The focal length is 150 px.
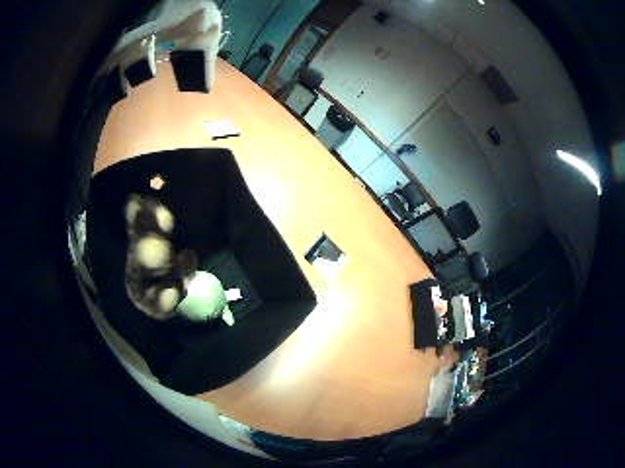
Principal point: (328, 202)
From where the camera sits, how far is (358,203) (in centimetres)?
92.7

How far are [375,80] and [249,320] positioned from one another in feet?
10.10

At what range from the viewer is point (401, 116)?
2118mm

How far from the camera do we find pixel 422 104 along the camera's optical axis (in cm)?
187.1

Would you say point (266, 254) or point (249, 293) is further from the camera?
point (249, 293)

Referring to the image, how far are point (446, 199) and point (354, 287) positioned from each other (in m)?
2.65

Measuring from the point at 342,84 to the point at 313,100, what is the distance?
1651 millimetres

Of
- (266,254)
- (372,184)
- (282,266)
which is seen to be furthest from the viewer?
(372,184)

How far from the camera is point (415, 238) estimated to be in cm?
128.7

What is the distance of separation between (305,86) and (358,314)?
1.79 m

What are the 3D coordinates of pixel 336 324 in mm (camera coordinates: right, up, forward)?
(16, -418, 395)

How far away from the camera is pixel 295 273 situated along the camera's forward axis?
0.18m

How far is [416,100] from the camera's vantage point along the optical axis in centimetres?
188.7

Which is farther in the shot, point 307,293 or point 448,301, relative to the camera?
point 448,301

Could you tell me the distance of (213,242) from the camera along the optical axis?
0.31 metres

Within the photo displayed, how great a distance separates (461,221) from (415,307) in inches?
27.28

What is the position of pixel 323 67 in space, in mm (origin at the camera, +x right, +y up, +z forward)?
(-179, 2649, 2292)

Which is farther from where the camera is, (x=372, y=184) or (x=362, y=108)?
(x=372, y=184)

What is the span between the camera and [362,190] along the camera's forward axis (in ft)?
3.52

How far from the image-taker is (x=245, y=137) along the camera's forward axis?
64.2 centimetres

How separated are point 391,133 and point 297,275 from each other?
269.3 centimetres

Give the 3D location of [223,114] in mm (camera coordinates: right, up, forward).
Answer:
(-614, 484, 631)

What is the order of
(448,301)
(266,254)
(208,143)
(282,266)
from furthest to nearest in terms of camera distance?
(448,301) > (208,143) > (266,254) > (282,266)
